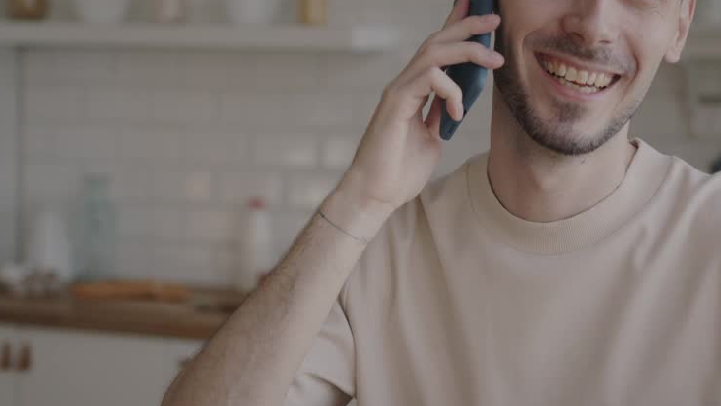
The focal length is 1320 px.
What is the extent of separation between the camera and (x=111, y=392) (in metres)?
3.52

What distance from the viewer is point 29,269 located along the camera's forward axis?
3.93 metres

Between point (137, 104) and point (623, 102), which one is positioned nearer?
point (623, 102)

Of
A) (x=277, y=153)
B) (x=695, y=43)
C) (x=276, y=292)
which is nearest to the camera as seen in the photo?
(x=276, y=292)

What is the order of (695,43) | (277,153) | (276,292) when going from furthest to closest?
(277,153) → (695,43) → (276,292)

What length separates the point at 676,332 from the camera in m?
1.71

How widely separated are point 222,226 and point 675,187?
239cm

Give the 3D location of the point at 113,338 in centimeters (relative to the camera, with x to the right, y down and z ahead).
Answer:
(-66, 36, 349)

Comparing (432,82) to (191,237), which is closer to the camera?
(432,82)

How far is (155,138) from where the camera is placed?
13.5 ft

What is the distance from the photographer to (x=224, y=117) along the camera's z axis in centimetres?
403

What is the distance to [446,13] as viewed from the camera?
3757 millimetres

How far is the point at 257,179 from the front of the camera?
158 inches

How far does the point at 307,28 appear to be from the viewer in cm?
366

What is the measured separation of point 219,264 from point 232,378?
2.41 meters

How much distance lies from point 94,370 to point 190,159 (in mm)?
827

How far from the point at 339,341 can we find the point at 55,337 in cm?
189

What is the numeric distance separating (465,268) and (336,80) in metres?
2.15

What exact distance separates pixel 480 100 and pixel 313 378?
1996mm

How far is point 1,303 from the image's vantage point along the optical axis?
12.0ft

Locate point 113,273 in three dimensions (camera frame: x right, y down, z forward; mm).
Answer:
(-779, 222, 4136)

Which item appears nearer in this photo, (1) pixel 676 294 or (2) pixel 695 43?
(1) pixel 676 294

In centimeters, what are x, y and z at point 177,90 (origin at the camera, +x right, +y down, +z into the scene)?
(-57, -35, 408)
